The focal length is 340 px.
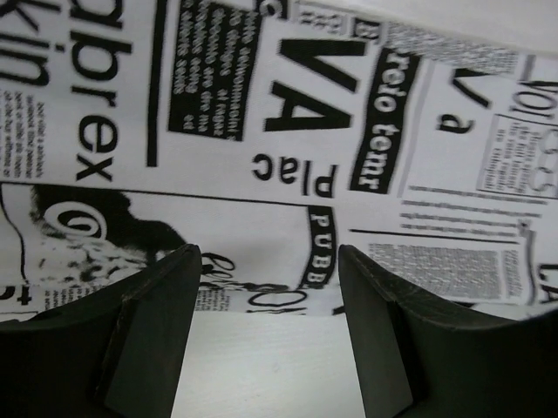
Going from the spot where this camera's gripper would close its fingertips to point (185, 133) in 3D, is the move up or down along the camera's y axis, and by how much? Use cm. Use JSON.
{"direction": "up", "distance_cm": 5.9}

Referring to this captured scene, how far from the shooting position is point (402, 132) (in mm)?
229

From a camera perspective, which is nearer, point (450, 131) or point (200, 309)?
point (200, 309)

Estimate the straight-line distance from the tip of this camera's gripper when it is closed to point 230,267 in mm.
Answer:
72

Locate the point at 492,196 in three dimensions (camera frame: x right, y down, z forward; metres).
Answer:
(0.165, -0.014, 0.265)

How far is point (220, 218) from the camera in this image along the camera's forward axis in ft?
0.665

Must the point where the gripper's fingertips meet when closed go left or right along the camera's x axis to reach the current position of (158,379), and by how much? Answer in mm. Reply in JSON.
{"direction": "left", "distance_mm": 30}

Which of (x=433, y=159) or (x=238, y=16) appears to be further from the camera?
(x=433, y=159)

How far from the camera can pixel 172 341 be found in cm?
11.2

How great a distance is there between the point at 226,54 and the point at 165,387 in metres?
0.155

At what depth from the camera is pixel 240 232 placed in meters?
0.210

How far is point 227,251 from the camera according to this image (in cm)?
21.0

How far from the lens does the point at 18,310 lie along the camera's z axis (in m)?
0.175

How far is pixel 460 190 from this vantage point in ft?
0.835

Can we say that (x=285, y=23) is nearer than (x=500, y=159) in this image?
Yes

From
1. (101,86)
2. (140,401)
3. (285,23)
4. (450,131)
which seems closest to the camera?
(140,401)

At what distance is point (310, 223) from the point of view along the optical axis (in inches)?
8.83

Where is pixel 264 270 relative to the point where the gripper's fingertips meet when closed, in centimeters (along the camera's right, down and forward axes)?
(-0.5, 2.1, 7.4)

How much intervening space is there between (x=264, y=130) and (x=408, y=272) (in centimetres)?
15.6

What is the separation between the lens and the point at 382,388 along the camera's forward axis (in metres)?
0.086

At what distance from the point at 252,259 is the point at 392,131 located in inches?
4.93

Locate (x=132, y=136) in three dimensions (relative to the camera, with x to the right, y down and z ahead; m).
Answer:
(-0.076, -0.040, 0.173)

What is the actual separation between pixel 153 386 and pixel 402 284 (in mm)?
76

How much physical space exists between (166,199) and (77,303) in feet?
0.361

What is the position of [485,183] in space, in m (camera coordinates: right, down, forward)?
(0.156, -0.024, 0.260)

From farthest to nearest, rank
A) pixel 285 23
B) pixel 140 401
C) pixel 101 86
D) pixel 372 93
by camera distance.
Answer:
pixel 372 93
pixel 285 23
pixel 101 86
pixel 140 401

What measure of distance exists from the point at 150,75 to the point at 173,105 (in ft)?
0.058
